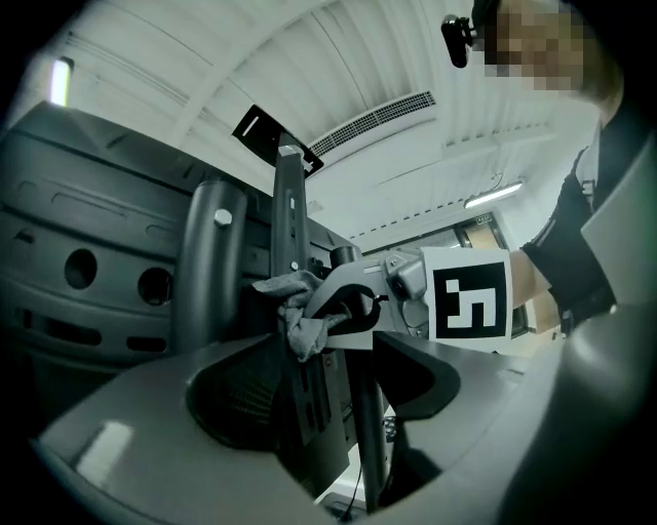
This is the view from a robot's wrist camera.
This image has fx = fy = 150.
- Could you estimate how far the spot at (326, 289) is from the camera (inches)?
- 6.2 inches
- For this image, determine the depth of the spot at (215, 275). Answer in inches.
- 3.4 inches
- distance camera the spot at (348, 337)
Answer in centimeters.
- 14.8 centimeters
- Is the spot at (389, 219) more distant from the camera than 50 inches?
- Yes
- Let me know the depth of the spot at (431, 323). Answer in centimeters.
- 9.9 centimeters
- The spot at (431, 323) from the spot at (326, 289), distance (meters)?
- 0.100 meters
